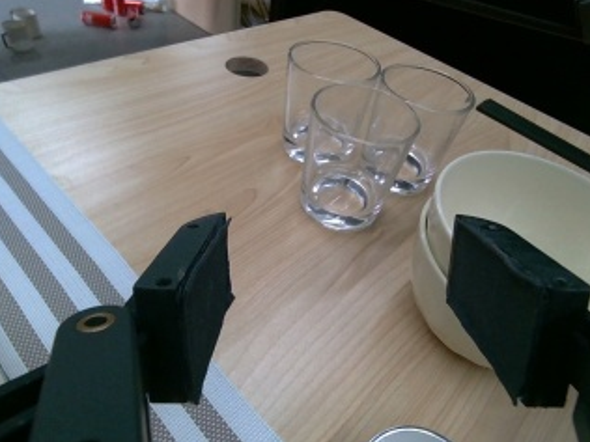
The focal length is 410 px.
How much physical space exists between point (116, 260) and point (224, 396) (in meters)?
0.112

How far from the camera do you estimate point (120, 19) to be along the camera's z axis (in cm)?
204.7

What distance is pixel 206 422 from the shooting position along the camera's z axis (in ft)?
0.657

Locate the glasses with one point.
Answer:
(348, 155)

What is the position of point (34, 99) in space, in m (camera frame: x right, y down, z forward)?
(-0.233, -0.109, 0.365)

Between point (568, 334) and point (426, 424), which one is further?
point (426, 424)

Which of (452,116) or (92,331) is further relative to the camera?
(452,116)

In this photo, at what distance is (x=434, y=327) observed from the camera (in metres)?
0.231

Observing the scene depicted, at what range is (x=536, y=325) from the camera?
0.221 feet

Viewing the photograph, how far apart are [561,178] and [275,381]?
8.14 inches

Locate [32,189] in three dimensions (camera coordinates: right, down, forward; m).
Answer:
(-0.186, -0.023, 0.290)

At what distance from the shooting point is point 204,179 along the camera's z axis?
0.322 metres

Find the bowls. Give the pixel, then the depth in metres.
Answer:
[553,221], 0.248 metres

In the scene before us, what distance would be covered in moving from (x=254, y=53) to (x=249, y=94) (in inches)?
3.90

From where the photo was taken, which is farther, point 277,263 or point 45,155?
point 45,155

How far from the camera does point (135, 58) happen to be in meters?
0.441

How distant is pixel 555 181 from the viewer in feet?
0.796

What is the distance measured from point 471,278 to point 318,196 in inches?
8.07

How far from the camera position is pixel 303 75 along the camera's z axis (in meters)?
0.295
